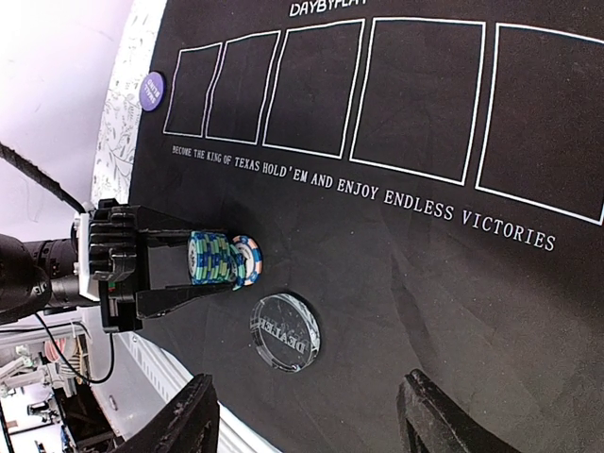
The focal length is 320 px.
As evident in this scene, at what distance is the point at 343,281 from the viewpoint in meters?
0.199

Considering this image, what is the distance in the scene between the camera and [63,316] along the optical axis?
61.5cm

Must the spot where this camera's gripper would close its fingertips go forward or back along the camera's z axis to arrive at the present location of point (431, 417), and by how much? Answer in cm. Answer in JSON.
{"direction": "back", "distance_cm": 2.6}

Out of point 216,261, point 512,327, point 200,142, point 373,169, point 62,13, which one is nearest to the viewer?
point 512,327

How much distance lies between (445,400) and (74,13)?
2.394 feet

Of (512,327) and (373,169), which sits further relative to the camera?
(373,169)

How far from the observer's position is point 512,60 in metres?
0.128

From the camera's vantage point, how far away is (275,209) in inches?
9.14

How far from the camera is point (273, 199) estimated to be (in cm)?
23.2

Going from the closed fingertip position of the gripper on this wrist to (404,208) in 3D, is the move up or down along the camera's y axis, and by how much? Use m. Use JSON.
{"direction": "up", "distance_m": 0.061}

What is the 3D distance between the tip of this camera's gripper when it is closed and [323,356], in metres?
0.125

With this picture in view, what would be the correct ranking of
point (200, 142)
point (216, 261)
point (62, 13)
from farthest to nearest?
point (62, 13) > point (200, 142) > point (216, 261)

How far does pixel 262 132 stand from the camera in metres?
0.236

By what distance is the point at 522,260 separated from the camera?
0.134 m

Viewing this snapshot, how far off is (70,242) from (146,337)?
0.753 feet

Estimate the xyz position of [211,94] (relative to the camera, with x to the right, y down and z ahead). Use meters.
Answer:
(-0.085, -0.120, 0.273)

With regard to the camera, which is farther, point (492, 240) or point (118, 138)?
point (118, 138)

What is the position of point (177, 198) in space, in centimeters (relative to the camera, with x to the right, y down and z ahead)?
(-12.9, -2.6, 31.3)

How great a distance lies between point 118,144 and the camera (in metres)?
0.433

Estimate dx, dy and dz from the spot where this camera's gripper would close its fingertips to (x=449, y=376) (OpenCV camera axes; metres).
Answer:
(0.082, 0.034, 0.064)

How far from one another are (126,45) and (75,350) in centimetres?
73.4

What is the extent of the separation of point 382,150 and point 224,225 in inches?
5.92

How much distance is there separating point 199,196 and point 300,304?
0.472 feet

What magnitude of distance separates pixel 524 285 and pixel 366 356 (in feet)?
0.344

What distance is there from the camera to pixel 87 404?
267.8 centimetres

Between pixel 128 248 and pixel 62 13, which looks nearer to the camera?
pixel 128 248

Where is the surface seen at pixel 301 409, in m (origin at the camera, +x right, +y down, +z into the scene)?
(-0.002, 0.145, 0.225)
